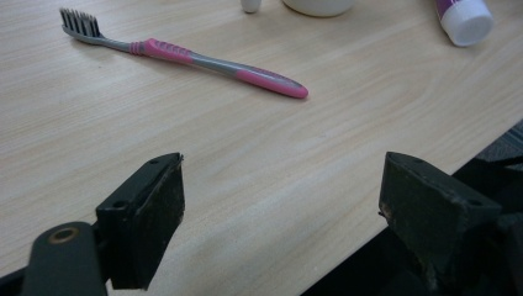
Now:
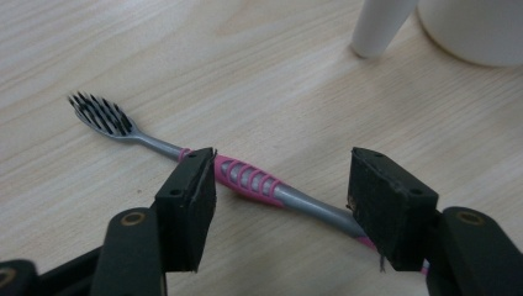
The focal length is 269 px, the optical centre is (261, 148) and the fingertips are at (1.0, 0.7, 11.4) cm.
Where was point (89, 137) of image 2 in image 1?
[68, 44]
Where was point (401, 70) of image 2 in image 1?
[270, 18]
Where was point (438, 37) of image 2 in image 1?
[292, 5]
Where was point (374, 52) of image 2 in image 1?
[253, 5]
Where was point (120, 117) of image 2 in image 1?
[93, 22]
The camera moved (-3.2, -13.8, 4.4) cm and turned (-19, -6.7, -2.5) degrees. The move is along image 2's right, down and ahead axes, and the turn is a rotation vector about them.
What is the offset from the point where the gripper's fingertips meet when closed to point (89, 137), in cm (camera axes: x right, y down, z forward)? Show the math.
Match in image 1: (68, 44)
Lens distortion: small
With the camera's turn undone = (68, 44) rotated by (19, 6.7, 2.5) degrees = (85, -73)
Shift in y = -73 − 137 = -210 px
Pixels from centre = -73 − 148 = -221 px
Depth = (focal length × move down − pixels from centre × move ahead) / shift = (269 × (-13.8) − (-221) × 4.4) / (-210) = (-3712.2 − (-972.4)) / (-210) = -2739.8 / (-210) = 13.0 cm
Right of the camera = (x − centre x) × depth / focal length = (89 − 261) × 13.0 / 269 = -8.3 cm
Down from the camera = (y − centre y) × depth / focal length = (137 − 148) × 13.0 / 269 = -0.5 cm
Offset = (right, down, depth) − fingertips = (-8.3, -0.5, 13.0) − (1.0, 0.7, 11.4) = (-9.3, -1.2, 1.6) cm
If I closed now, would that point be between the fingertips? no
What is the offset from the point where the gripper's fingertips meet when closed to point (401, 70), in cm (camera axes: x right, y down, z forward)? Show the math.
Match in image 1: (270, 18)
Lens distortion: small
With the camera's turn undone = (270, 18) rotated by (19, 6.7, 2.5) degrees = (319, -121)
Shift in y = -121 − 70 = -191 px
Pixels from centre = -121 − 148 = -269 px
Depth = (focal length × move down − pixels from centre × move ahead) / shift = (269 × (-13.8) − (-269) × 4.4) / (-191) = (-3712.2 − (-1183.6)) / (-191) = -2528.6 / (-191) = 13.2 cm
Right of the camera = (x − centre x) × depth / focal length = (401 − 261) × 13.2 / 269 = 6.9 cm
Down from the camera = (y − centre y) × depth / focal length = (70 − 148) × 13.2 / 269 = -3.8 cm
Offset = (right, down, depth) − fingertips = (6.9, -3.8, 13.2) − (1.0, 0.7, 11.4) = (5.9, -4.5, 1.8) cm
If I closed now, would that point be between the fingertips? no
